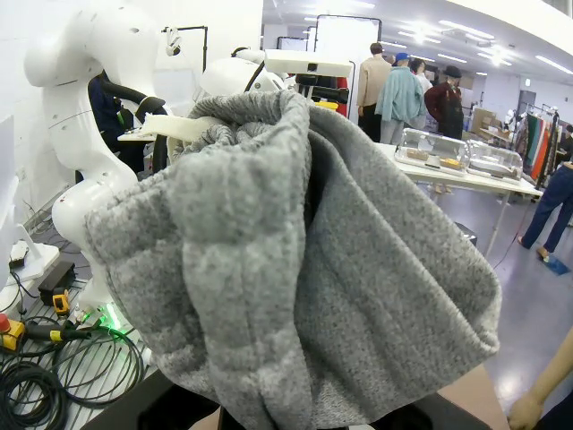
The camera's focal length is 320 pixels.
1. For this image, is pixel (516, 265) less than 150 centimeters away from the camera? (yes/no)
no
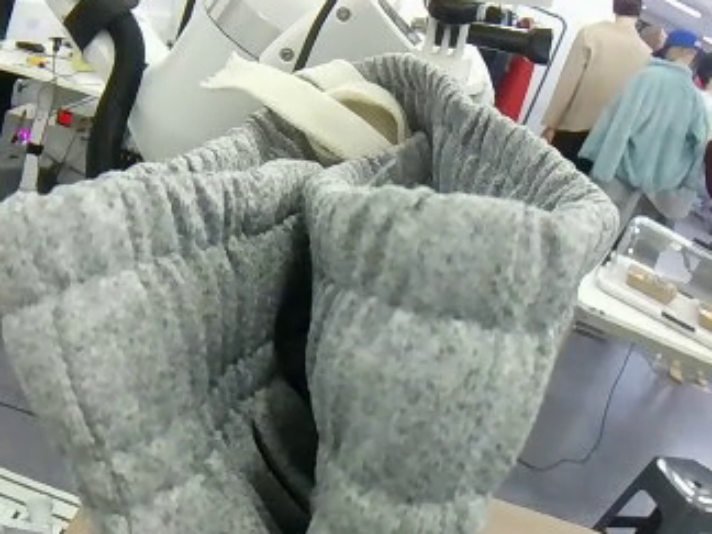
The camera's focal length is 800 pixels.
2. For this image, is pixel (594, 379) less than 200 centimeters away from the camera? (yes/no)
no
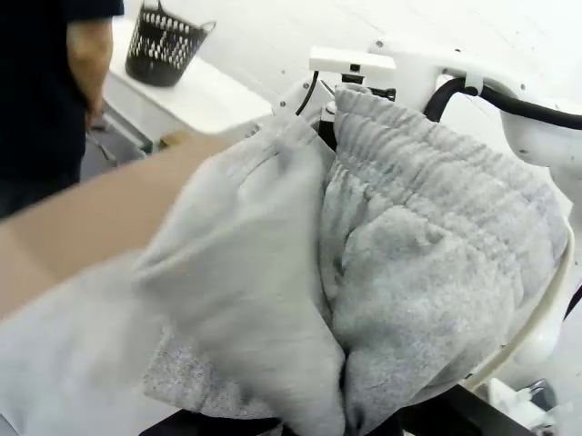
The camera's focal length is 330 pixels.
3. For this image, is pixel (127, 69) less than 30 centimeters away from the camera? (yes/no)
no
